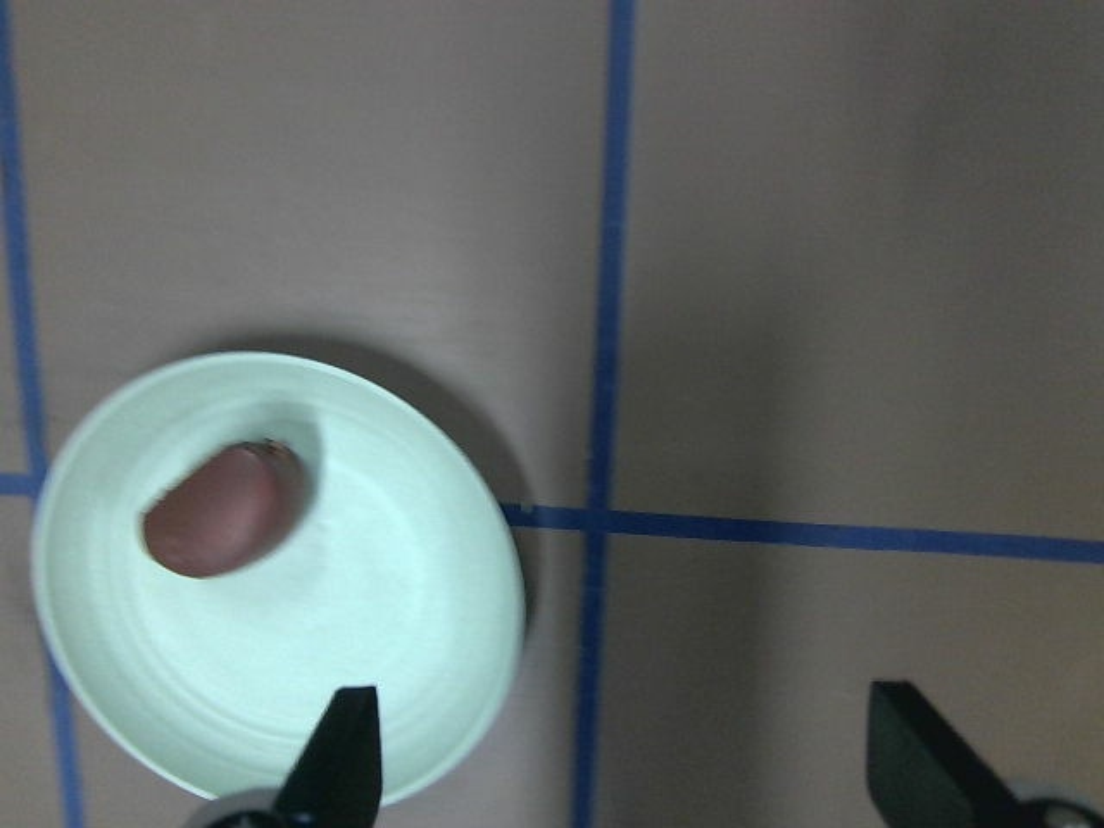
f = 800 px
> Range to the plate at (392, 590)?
Approximately 34.7cm.
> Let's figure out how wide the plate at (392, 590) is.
Roughly 20.2cm.
